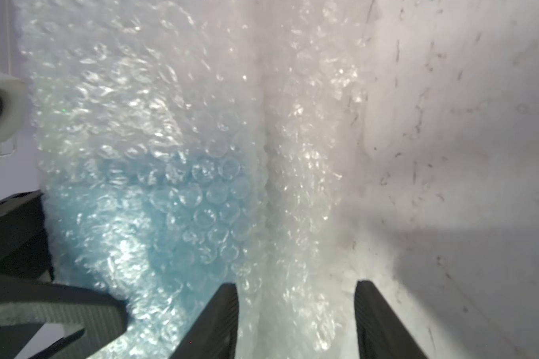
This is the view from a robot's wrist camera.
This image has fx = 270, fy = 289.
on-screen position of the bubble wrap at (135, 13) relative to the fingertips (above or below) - above
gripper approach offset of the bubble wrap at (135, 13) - 4.6 cm
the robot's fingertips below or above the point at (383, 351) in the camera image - above
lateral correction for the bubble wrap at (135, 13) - left
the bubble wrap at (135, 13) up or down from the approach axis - up
